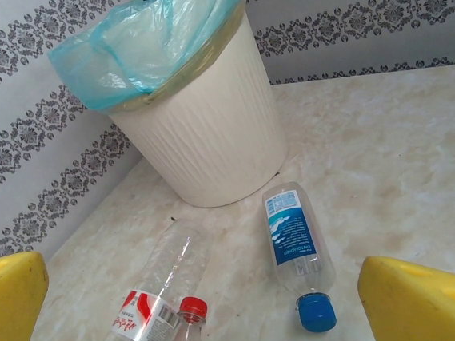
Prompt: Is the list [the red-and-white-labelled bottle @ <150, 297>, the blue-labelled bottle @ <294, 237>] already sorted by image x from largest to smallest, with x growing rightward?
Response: no

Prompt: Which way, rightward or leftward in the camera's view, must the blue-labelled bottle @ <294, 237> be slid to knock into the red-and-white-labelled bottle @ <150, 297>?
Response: leftward

